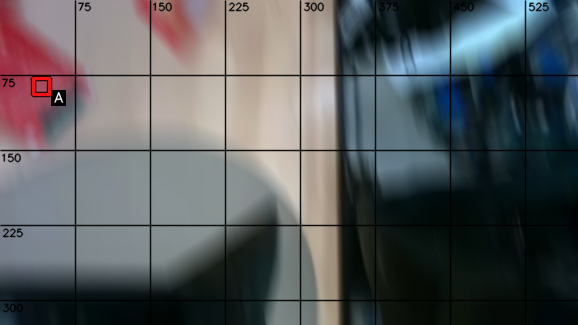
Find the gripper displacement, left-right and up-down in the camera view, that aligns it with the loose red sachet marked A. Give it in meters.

0.181 m left and 0.039 m up

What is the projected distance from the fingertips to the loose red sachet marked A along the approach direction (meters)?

around 0.106 m

